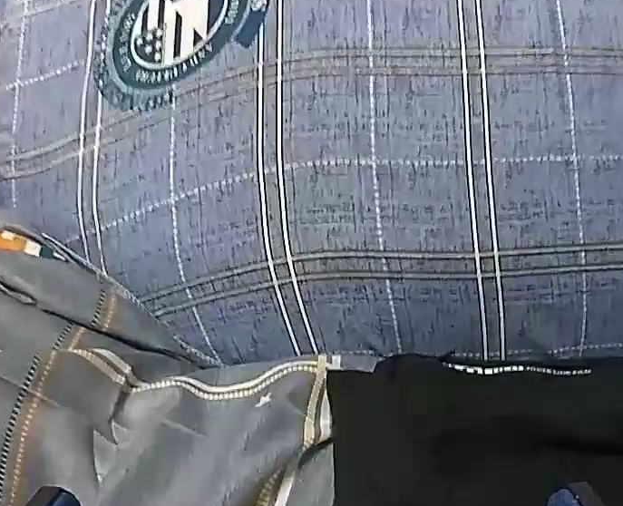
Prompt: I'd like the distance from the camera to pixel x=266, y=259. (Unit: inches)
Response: 16.5 in or so.

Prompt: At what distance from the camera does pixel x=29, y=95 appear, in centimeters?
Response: About 44.1 cm.

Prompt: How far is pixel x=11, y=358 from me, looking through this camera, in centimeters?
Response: Maybe 32.0 cm.

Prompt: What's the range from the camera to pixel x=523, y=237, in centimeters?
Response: It's 39.8 cm away.

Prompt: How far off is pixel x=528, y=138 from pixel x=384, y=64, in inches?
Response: That's roughly 4.7 in.

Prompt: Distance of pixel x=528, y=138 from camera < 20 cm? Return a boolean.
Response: False

